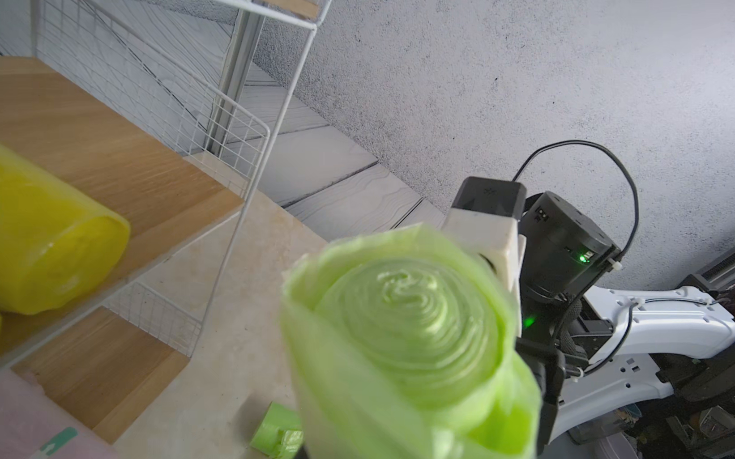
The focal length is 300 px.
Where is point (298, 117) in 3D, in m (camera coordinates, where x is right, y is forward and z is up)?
(-0.142, 0.669, 0.222)

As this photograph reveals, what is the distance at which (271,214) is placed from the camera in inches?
27.01

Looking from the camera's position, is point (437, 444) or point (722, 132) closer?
point (437, 444)

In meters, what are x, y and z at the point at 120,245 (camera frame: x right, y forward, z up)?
(-0.128, 0.174, -0.008)

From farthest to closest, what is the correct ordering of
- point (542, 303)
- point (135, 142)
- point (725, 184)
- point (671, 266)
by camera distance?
point (671, 266)
point (725, 184)
point (135, 142)
point (542, 303)

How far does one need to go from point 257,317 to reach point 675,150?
0.773 metres

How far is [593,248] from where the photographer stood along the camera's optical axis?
0.175m

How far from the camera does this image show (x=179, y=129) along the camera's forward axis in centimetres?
62.7

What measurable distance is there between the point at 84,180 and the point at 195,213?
6.3 cm

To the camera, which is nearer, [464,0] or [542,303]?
[542,303]

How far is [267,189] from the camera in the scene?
75.8 centimetres

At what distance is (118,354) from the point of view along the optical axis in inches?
14.64

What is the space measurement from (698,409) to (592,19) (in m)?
0.546

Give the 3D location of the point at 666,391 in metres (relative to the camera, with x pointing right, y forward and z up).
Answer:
(0.369, 0.325, -0.187)

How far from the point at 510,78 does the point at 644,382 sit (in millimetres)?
481

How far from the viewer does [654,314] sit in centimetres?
27.1

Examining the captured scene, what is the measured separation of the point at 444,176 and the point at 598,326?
42.7 cm

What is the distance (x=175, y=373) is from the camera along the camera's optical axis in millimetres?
384

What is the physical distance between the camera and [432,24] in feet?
1.751

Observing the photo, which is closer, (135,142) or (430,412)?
(430,412)

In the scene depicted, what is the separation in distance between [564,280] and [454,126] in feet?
1.497

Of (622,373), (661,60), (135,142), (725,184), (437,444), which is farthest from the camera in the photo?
(725,184)

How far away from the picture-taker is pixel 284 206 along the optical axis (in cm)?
76.5
